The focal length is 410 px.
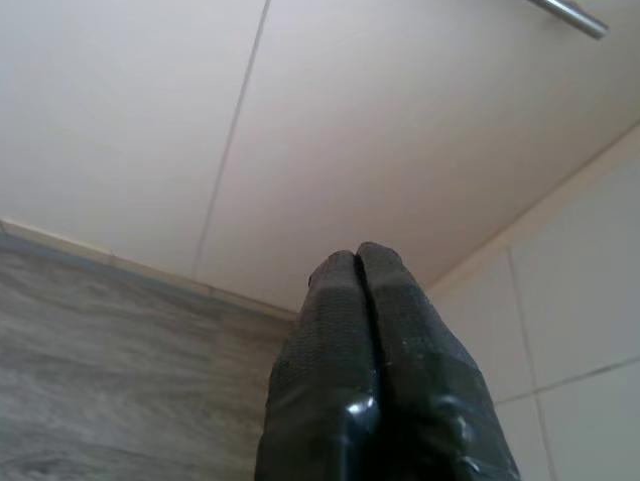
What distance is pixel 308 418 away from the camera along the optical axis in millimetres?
65

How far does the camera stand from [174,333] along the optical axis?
30.45 inches

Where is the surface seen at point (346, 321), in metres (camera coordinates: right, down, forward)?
(0.004, 0.012, 0.063)

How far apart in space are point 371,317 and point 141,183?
1.923 feet

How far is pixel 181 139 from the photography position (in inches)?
20.03

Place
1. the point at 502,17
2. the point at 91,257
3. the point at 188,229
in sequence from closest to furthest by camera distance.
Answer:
the point at 502,17, the point at 188,229, the point at 91,257

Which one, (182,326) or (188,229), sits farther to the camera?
(182,326)

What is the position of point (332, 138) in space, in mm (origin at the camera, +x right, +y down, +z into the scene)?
(14, -120, 478)

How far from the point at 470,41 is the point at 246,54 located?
0.723 ft

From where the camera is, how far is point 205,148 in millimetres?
515

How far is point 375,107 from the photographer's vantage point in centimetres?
43.9

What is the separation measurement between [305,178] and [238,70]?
6.31 inches

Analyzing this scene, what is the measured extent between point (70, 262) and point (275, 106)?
22.27 inches

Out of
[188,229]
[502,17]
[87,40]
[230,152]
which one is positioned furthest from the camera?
[188,229]

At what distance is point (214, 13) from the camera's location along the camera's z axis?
387 millimetres

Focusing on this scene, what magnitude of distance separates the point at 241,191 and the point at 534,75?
376 millimetres

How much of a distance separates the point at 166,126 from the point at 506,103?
1.283ft

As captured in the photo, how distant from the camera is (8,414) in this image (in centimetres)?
59.8

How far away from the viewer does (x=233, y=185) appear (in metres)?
0.559

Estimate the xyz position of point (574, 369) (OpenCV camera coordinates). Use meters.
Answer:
(0.246, 0.124, 0.388)

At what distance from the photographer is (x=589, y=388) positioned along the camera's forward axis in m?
0.368

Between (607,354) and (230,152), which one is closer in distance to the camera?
(607,354)

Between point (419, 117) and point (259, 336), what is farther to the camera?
point (259, 336)
